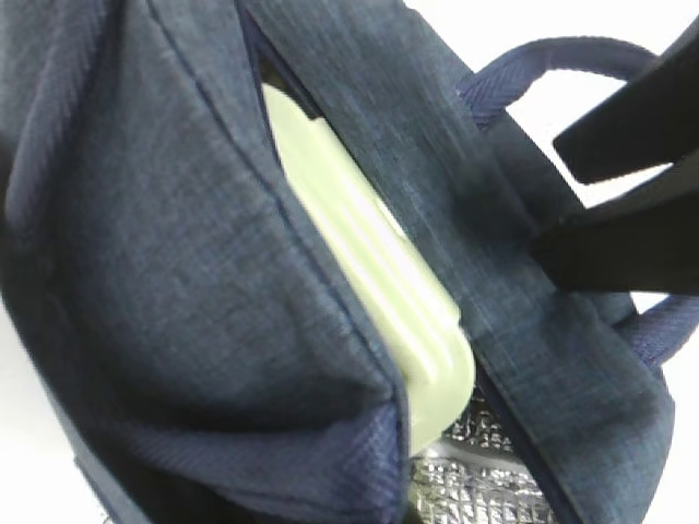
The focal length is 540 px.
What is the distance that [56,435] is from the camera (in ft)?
0.837

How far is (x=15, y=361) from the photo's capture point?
0.257 meters

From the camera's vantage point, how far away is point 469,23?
1.386 feet

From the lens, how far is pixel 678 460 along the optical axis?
379 millimetres

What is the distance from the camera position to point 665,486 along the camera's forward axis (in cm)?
36.8

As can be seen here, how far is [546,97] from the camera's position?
0.431 meters

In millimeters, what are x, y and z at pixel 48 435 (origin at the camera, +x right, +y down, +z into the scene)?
(-141, 89, 254)

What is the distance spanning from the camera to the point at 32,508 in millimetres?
244

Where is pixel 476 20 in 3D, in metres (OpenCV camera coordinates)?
(0.100, -0.177, 0.427)

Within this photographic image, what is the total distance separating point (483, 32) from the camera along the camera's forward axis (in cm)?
42.5

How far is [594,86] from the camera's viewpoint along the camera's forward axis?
454 millimetres
